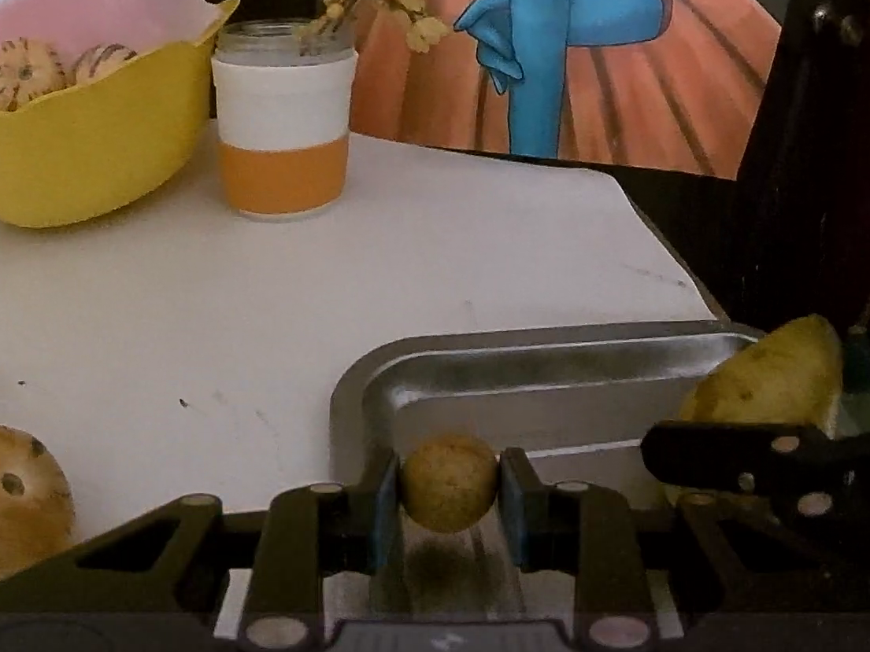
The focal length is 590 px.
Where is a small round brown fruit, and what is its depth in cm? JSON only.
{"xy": [449, 477], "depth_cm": 13.1}
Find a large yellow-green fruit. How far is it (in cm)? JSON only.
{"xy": [786, 381], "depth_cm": 15.0}
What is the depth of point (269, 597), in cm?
6.8
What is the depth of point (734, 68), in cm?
66.3
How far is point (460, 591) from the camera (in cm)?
16.0
